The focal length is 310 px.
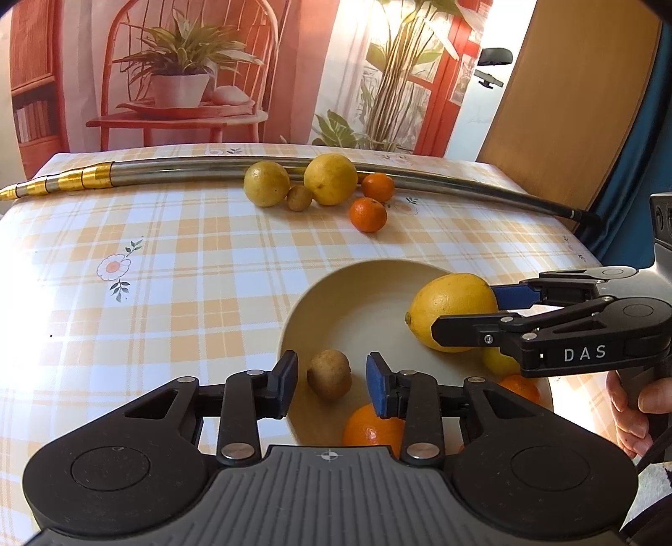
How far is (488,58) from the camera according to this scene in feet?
2.230

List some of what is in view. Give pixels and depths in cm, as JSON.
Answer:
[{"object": "brown kiwi", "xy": [330, 374], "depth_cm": 16.2}, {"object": "long metal pole", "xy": [168, 170], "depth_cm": 29.9}, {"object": "big yellow citrus", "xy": [331, 179], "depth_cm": 29.8}, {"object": "large yellow citrus", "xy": [452, 311], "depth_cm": 18.5}, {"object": "small kiwi", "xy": [299, 198], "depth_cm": 30.2}, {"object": "cream bowl", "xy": [366, 266], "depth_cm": 23.2}]

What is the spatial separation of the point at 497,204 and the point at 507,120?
31.5 centimetres

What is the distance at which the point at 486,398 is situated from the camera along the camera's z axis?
8.4cm

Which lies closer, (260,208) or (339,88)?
(260,208)

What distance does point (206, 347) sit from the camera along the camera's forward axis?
7.45 inches

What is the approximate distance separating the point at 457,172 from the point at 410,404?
0.542 meters

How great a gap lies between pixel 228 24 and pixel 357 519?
2.503 ft

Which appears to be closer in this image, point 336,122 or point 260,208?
point 260,208

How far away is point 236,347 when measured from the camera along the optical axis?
0.194m

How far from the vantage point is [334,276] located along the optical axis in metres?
0.217

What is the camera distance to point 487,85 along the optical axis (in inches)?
31.17

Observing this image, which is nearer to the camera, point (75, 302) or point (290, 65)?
point (75, 302)

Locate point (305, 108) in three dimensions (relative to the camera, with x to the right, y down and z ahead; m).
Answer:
(-0.060, -0.421, 0.671)

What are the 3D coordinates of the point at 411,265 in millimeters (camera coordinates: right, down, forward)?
(64, -14, 245)

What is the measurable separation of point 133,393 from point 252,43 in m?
0.695

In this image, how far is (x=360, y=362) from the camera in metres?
0.201

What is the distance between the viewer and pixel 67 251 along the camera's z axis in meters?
0.212
